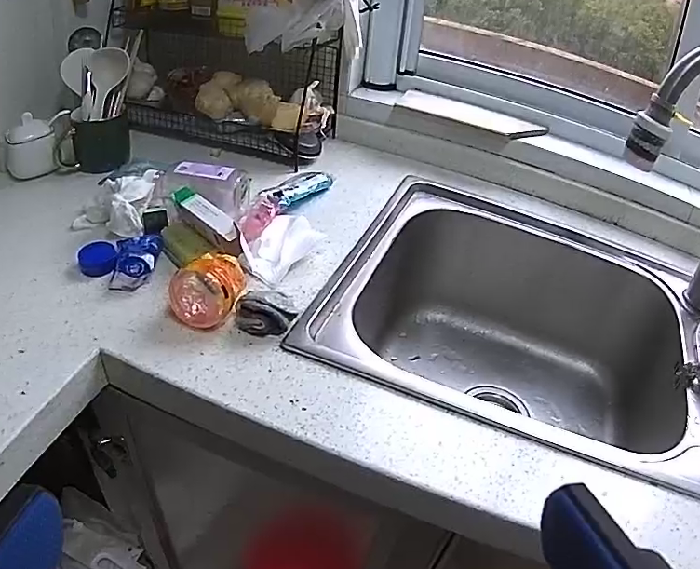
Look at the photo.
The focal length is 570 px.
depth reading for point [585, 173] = 0.758 m
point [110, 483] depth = 0.675 m
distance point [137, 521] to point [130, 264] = 0.413 m
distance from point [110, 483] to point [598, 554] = 0.728 m
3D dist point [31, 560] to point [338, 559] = 0.530 m
